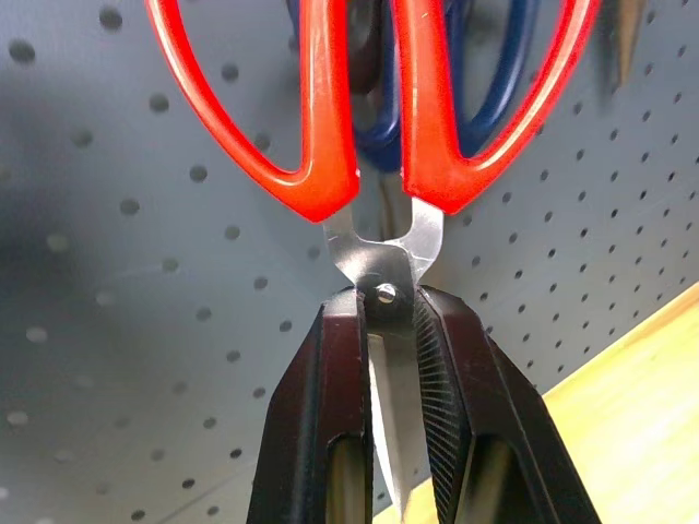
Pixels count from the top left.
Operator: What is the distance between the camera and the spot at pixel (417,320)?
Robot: 0.095 m
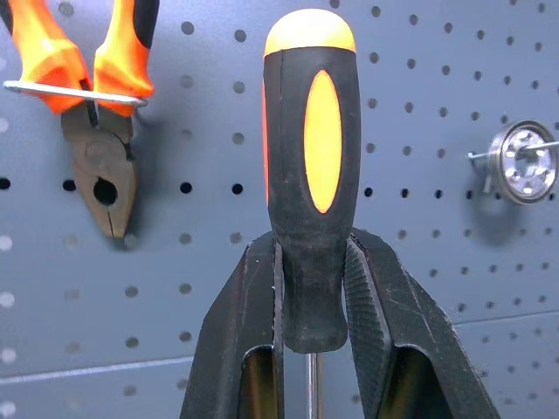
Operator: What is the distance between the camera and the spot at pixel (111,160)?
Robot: 0.155 m
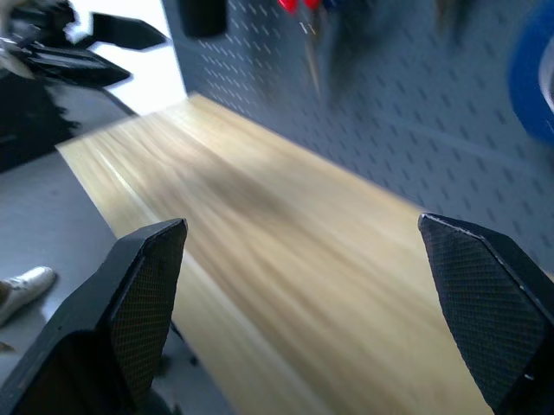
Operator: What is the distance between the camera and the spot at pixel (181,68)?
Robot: 0.740 m
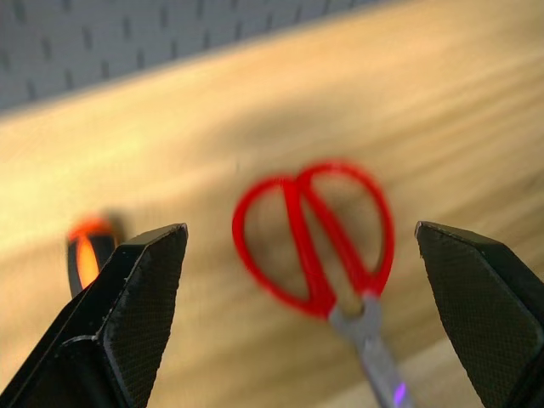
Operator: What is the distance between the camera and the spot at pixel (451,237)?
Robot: 0.083 m
